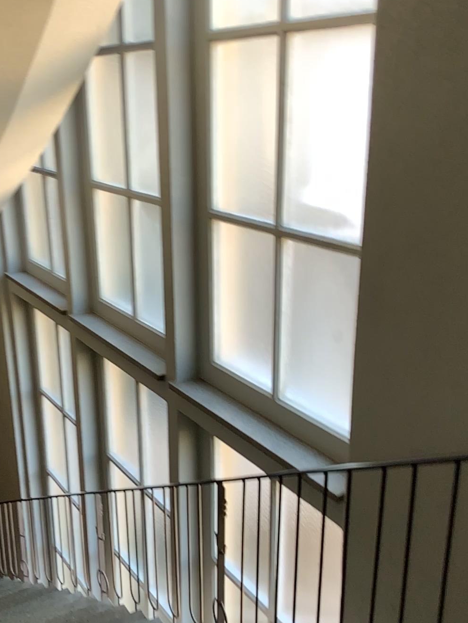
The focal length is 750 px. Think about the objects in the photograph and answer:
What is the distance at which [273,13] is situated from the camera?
11.1 ft

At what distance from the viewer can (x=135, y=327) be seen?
4991 millimetres

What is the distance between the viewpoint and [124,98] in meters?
4.75

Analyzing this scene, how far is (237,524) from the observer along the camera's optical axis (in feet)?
10.6

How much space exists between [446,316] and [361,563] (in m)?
0.89

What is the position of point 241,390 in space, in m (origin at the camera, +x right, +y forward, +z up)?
(0.04, 3.92, -0.42)

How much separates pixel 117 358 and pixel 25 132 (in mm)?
1534

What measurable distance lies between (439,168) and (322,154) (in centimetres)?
100

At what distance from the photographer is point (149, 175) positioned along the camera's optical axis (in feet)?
15.3

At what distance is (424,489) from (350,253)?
107cm

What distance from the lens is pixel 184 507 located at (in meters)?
3.94

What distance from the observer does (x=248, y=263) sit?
3.81 metres

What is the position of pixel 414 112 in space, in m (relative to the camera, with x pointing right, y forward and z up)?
(0.55, 2.34, 0.61)

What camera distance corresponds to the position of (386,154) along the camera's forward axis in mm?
2451

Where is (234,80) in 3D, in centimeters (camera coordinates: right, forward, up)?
(0, 373, 113)

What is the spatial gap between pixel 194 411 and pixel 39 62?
77.1 inches

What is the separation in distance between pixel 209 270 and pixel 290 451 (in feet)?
3.71

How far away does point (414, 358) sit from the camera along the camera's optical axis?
2484 millimetres
